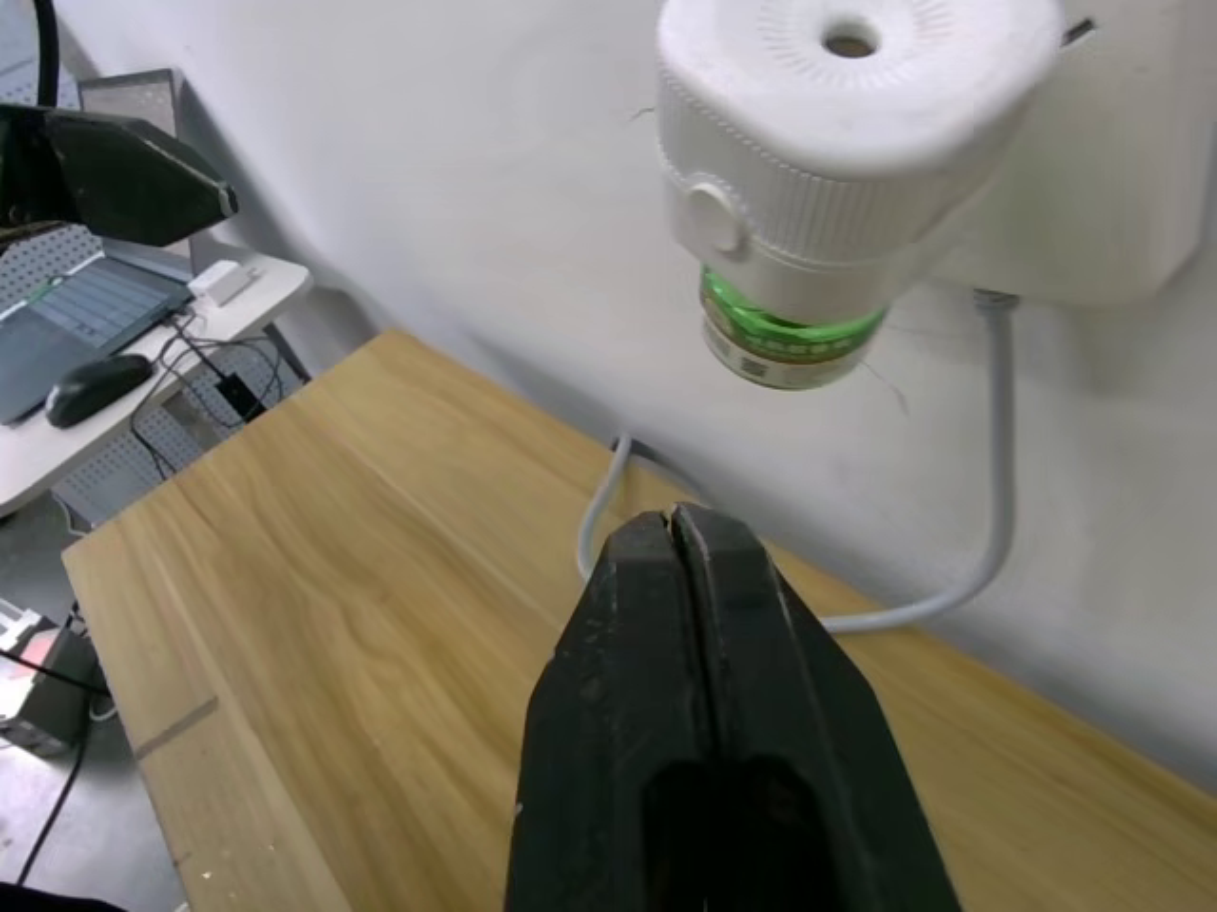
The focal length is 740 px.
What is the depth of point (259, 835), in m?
0.31
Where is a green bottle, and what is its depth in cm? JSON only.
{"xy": [774, 352], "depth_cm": 15.3}
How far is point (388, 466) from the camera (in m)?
0.48
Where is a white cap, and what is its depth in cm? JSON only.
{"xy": [833, 132], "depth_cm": 10.2}
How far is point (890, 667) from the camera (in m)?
0.29
